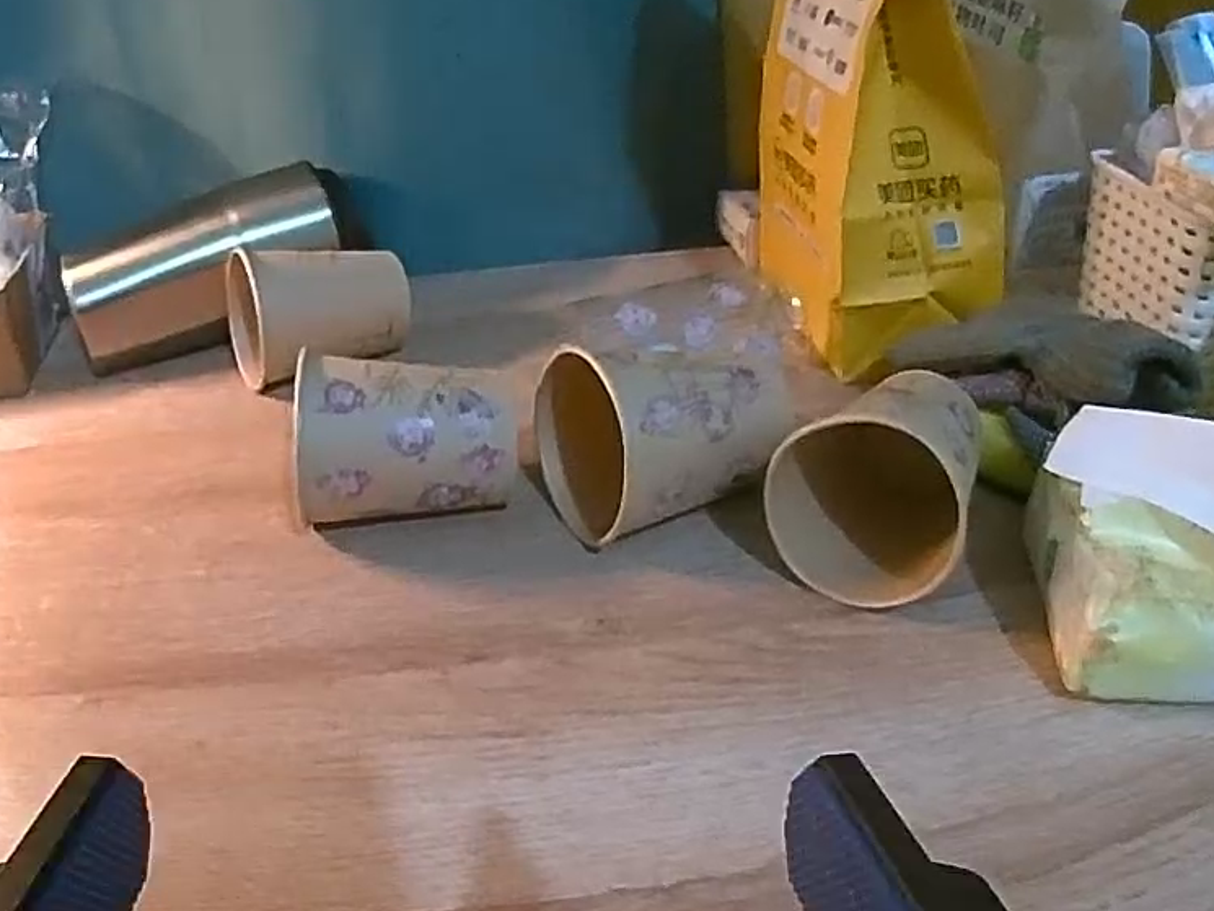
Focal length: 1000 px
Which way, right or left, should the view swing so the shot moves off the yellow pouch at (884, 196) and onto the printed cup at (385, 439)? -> left
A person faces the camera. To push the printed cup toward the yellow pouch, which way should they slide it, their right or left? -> left
